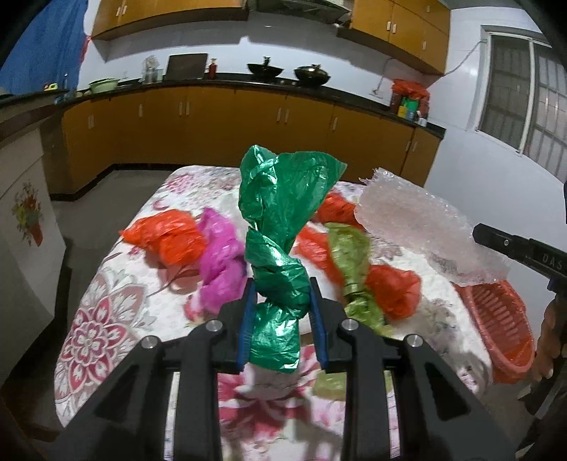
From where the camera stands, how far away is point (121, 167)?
61.56 inches

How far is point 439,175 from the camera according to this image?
1.654m

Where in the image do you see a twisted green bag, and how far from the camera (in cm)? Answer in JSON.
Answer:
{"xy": [280, 227], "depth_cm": 11.7}

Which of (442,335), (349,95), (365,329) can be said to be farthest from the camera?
(349,95)

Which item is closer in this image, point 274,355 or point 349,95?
point 274,355

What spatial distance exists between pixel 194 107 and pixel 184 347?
1.734m

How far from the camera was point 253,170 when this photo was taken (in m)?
0.121

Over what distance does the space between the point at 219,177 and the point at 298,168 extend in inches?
15.21

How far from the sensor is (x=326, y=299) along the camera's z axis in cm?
9.8

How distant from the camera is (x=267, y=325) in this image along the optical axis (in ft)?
0.331

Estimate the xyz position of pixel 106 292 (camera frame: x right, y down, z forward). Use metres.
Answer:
(-0.207, 0.071, 0.187)

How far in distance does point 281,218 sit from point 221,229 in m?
0.130

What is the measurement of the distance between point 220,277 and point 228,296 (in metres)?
0.018

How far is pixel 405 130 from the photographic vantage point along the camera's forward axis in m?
1.551

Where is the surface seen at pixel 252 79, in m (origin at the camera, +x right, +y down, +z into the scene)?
(-0.259, -1.325, 1.550)

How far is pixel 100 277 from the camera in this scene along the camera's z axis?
0.199 metres

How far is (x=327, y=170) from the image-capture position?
121mm

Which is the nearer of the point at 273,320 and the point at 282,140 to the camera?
the point at 273,320
